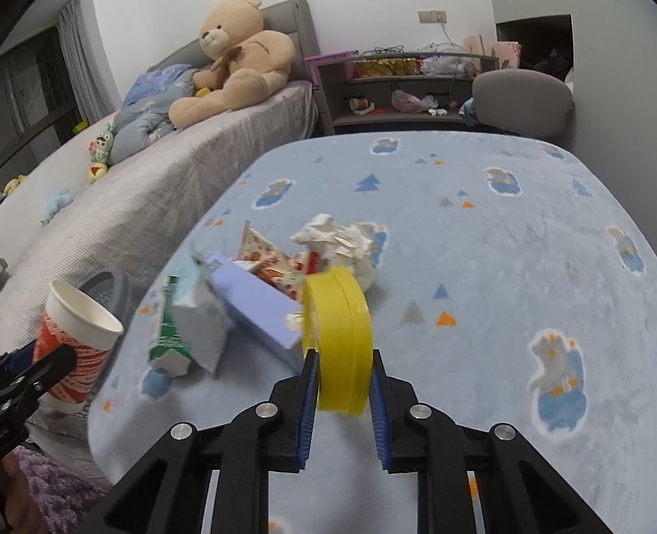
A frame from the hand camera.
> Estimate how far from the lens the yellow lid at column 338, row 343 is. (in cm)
10.5 centimetres or so.
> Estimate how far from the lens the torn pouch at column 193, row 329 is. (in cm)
18.9 centimetres or so.
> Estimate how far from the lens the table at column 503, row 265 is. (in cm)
23.1 centimetres or so.
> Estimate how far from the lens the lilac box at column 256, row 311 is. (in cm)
19.8 centimetres or so.
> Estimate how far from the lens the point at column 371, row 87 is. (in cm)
129.6 centimetres or so.
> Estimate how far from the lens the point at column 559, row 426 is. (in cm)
11.7 centimetres or so.
